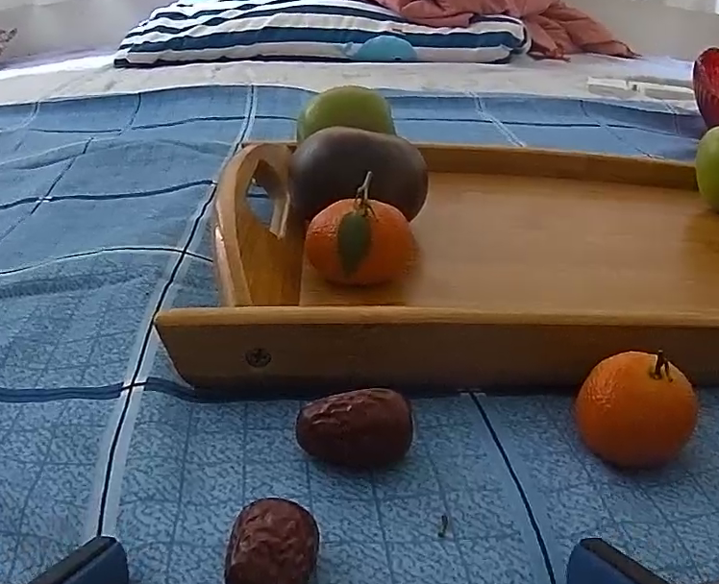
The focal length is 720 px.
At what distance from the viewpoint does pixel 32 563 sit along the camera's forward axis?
143 mm

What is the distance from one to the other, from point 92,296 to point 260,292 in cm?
8.2

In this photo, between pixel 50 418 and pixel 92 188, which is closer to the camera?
pixel 50 418

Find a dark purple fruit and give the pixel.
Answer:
[356, 175]

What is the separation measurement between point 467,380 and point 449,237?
0.408ft

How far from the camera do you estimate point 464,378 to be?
22.0 cm

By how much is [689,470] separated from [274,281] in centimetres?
15.3

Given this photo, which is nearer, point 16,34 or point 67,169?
point 67,169

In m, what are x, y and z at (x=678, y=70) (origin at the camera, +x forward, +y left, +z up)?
(1.319, -0.645, 0.467)

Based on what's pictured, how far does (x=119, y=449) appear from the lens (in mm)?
187

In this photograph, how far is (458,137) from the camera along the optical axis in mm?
555

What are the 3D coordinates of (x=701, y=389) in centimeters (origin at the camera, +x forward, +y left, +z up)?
(22.5, -11.8, -3.1)

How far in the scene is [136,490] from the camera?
0.171 meters

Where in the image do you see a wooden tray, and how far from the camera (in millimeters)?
(558, 250), 323 millimeters

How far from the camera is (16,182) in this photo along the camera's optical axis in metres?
0.430

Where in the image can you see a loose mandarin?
(636, 408)

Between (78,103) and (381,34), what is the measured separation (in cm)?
62.5

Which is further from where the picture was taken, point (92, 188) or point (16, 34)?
point (16, 34)

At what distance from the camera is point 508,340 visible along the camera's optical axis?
216 millimetres

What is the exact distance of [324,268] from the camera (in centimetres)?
26.8
